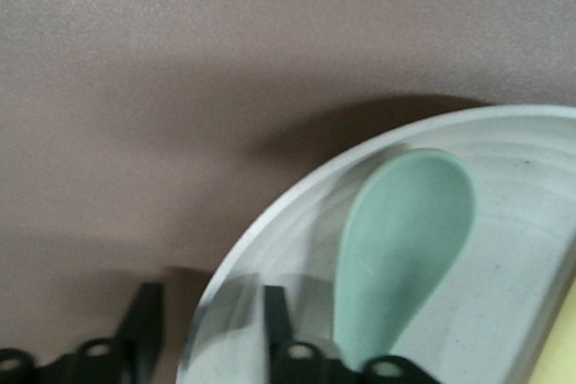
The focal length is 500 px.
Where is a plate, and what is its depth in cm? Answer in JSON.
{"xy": [519, 218], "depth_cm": 16.4}
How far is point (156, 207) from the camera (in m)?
0.162
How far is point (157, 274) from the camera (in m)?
0.167
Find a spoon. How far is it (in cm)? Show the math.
Location: (403, 243)
Opposite edges: (332, 338), (453, 156)
Size in the image = √((453 - 332)² + (338 - 156)²) = 219 px
Physical size ≈ 7.0 cm
Depth = focal length × physical size / size in the image = 500 × 7.0 / 219 = 16.0 cm
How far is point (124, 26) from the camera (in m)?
0.151
